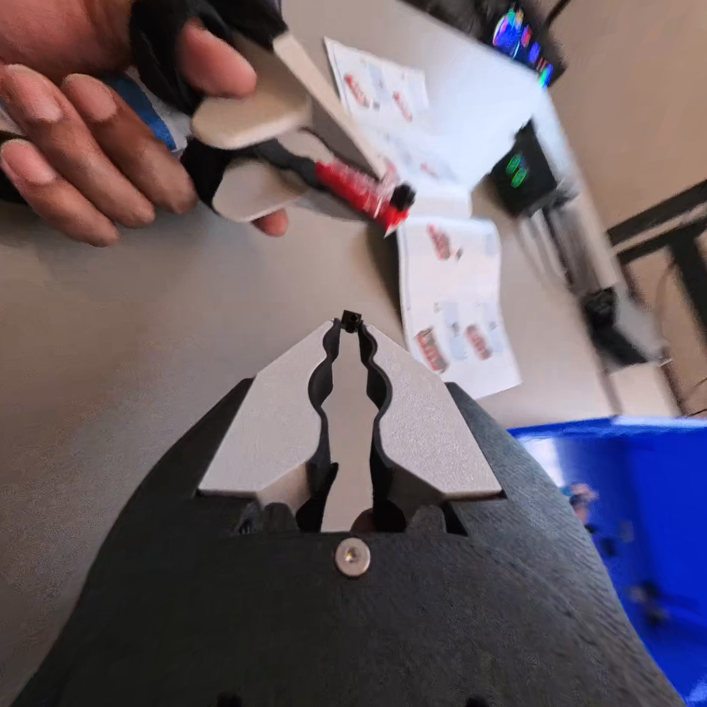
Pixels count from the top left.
Based on this photo, what's the distance between the surface at x=235, y=112 and the blue bin at x=631, y=516?
(A) 276 millimeters
(B) 153 millimeters
(C) 85 millimeters
(D) 498 millimeters
D
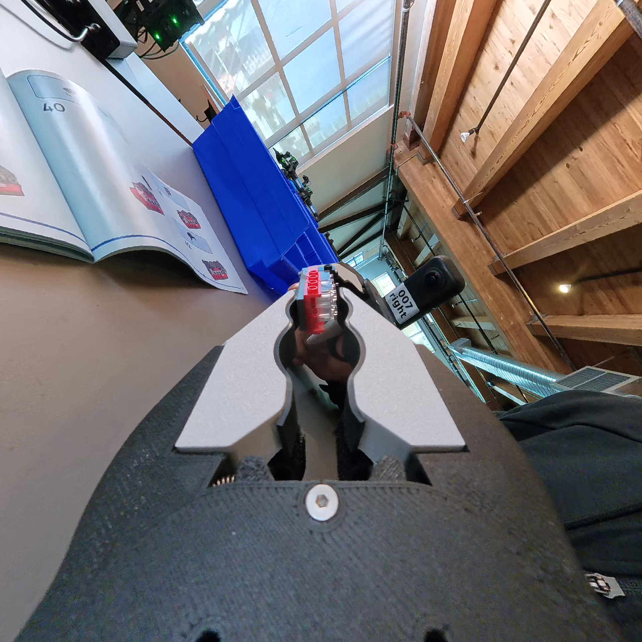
Based on this photo, what's the distance between the surface at x=245, y=336 and the surface at x=197, y=237?
(A) 222 millimeters
(B) 625 millimeters
(C) 373 millimeters
A
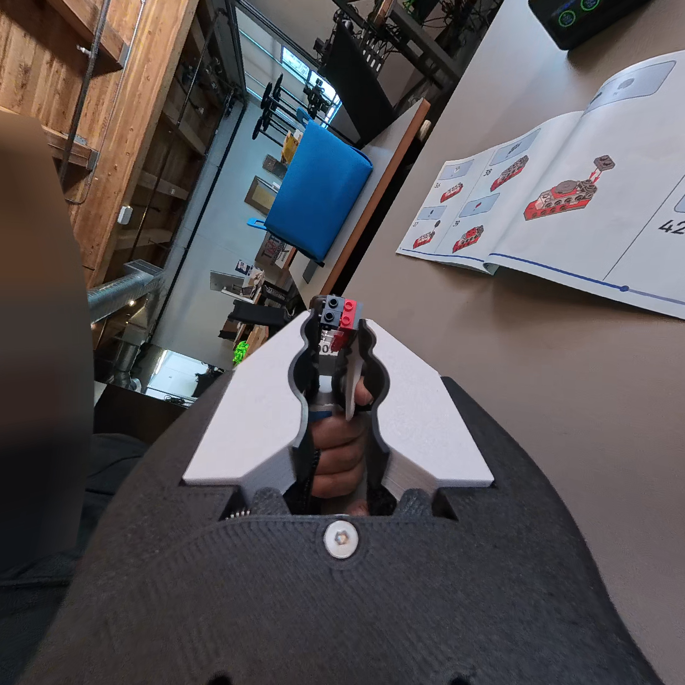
Based on this photo, what's the distance between the surface at x=110, y=9 and the grey-brown table at x=519, y=389?
(A) 5260 millimeters
(B) 9747 millimeters
A
